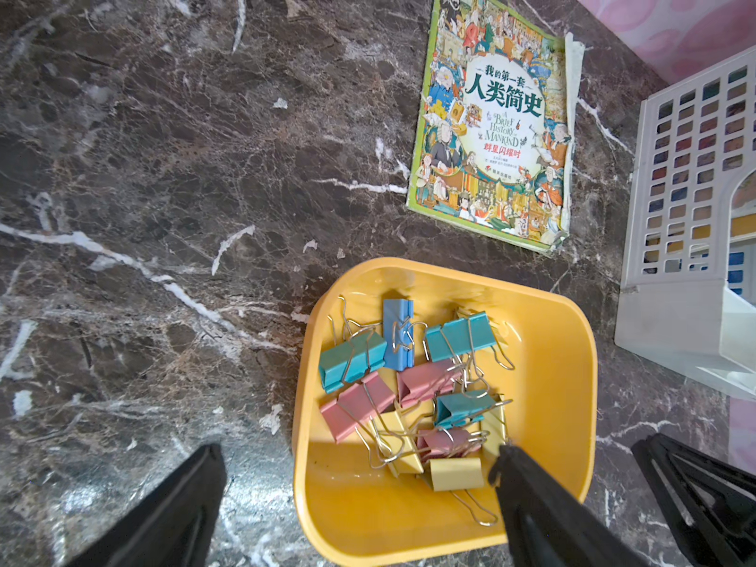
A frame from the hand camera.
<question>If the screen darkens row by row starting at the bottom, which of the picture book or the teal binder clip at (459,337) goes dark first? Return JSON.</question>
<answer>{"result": "the teal binder clip"}</answer>
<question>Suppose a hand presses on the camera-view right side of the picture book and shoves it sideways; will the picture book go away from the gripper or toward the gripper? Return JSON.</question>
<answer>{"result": "toward the gripper"}</answer>
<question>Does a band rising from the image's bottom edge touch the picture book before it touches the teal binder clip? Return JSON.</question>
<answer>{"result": "no"}</answer>
